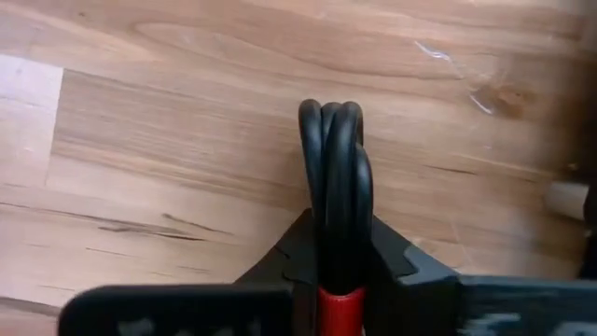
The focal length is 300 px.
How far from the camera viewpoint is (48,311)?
0.120m

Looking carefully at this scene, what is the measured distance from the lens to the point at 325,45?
0.110m

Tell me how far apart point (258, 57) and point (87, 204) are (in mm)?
89

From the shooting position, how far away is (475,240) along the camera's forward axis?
0.386ft

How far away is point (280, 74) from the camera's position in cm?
11.1

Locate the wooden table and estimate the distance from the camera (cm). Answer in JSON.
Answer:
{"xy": [169, 140], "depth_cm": 11.3}

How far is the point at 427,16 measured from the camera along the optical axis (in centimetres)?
10.9

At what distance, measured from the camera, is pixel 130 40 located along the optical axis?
0.359ft

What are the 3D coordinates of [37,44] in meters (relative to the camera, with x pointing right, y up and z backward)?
(-0.100, 0.046, -0.111)

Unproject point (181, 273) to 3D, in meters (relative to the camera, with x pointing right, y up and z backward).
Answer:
(-0.049, -0.042, -0.118)

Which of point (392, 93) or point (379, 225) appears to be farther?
point (392, 93)

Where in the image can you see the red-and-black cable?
[336, 177]

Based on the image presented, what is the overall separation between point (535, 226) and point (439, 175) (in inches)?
1.69

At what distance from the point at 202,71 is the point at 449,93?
9.2 cm

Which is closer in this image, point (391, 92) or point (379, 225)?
point (379, 225)

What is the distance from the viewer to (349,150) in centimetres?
7.8

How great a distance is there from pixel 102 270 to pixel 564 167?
0.605 ft

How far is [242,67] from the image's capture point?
11.1 cm
